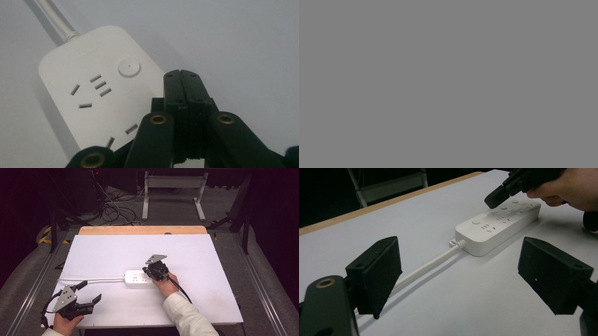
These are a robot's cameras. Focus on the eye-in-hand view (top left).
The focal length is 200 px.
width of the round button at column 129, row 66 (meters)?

0.015 meters

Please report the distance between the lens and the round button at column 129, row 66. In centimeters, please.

13.5 centimeters

